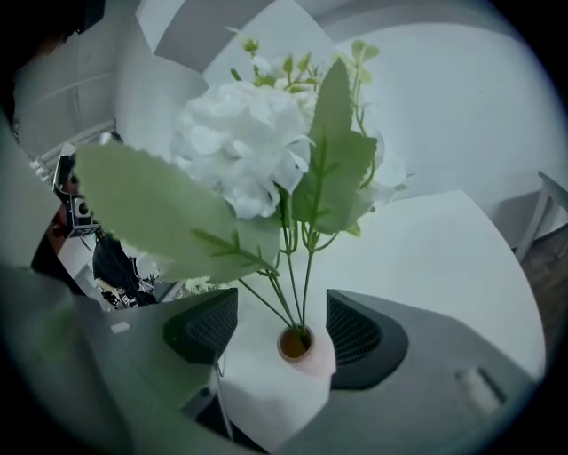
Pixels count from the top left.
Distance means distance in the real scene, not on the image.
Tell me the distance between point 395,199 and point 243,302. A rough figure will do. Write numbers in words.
Fifty-six centimetres.
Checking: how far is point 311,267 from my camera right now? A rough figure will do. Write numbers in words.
Thirty-two centimetres.
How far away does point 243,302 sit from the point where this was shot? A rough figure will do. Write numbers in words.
Thirty-one centimetres.
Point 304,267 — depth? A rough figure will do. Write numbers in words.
Thirty-four centimetres.
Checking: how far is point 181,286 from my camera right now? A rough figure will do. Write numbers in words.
Thirty-six centimetres.
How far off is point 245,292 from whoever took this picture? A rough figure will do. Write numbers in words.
Thirty-four centimetres.
